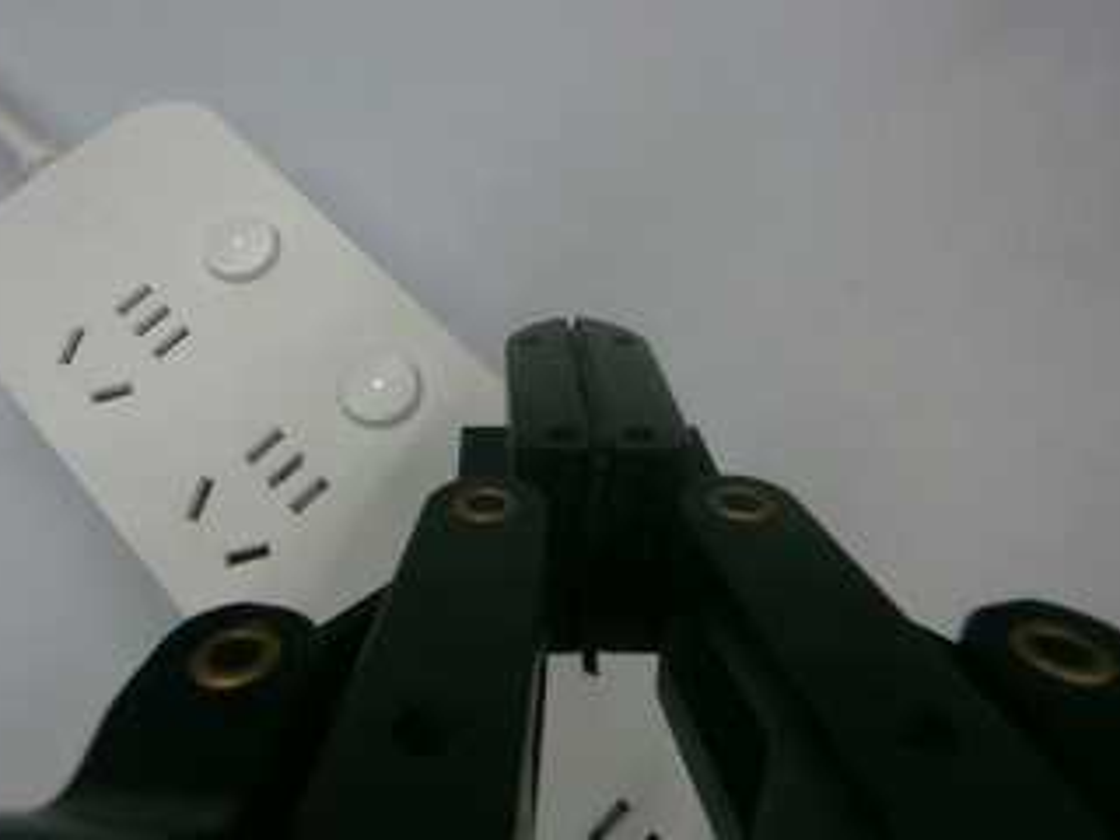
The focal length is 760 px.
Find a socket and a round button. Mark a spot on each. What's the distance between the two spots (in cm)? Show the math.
Socket: at (246, 393), depth ≈ 14.0 cm
Round button: at (379, 379), depth ≈ 13.8 cm
Offset across the image ≈ 2.5 cm
Depth offset = 14.0 - 13.8 = 0.2 cm
Straight-line distance = √(offset across the image² + depth offset²) = √(2.5² + 0.2²) = 2.5 cm
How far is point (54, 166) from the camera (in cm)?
15.8
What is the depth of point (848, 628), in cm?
5.8
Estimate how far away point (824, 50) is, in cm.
20.1
